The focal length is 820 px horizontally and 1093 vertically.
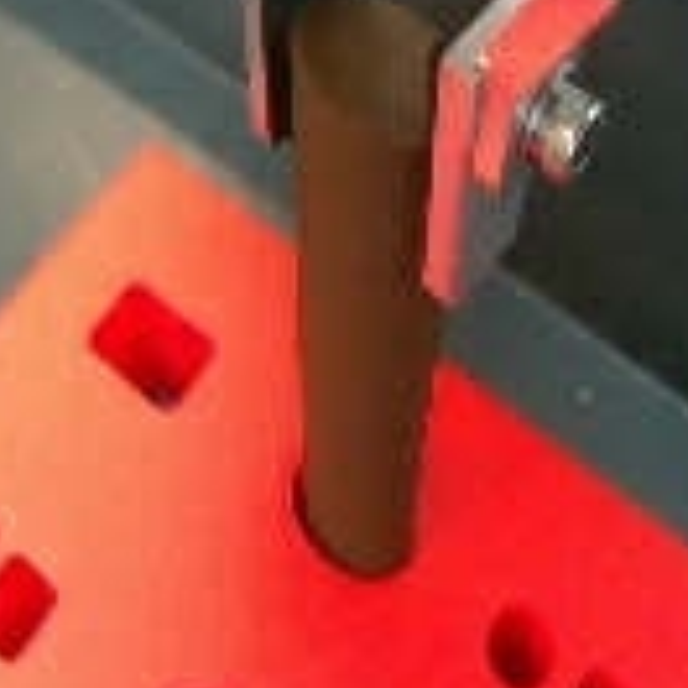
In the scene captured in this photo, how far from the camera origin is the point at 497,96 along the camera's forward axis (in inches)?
4.36

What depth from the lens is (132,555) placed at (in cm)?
22.4

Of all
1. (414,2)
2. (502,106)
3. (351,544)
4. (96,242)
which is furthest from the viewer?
(414,2)

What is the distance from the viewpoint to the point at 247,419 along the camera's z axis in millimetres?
244

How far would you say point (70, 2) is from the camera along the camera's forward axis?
1.300ft

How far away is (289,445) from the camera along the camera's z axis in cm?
24.0

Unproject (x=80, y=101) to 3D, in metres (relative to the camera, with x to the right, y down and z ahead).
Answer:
(-0.120, -0.083, 0.367)

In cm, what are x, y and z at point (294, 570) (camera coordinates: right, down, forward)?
(-1.4, 4.7, 22.4)

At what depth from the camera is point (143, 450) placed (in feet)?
0.779

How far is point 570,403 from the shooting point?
0.309m

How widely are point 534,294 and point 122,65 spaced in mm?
205

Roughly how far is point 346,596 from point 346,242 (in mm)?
99

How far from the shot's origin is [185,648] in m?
0.213

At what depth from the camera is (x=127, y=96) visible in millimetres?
370

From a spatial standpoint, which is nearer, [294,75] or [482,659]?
[294,75]

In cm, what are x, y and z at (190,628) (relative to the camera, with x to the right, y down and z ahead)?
(-4.1, 5.7, 21.6)

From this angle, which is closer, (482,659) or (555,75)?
(555,75)

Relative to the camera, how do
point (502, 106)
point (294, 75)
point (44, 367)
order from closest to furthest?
point (502, 106) → point (294, 75) → point (44, 367)

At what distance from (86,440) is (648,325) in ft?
0.669

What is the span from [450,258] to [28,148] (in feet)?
0.904

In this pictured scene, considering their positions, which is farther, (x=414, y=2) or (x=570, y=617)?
(x=414, y=2)

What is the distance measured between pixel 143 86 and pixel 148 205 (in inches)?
4.46

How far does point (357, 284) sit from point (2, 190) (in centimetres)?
24.3
